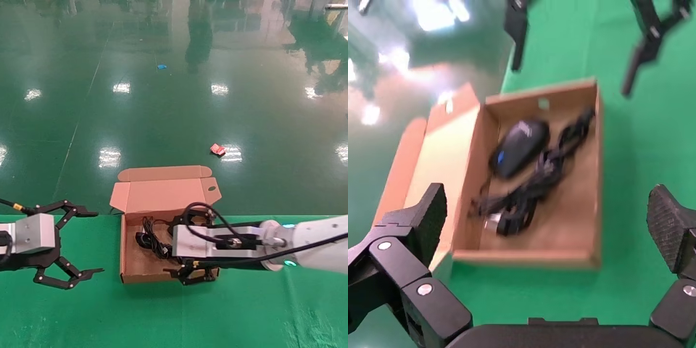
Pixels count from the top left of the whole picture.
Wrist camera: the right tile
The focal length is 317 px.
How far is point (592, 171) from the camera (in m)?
0.416
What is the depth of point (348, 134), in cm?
69.5
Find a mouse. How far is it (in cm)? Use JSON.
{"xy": [519, 145], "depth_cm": 44.4}
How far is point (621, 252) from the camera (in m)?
0.361
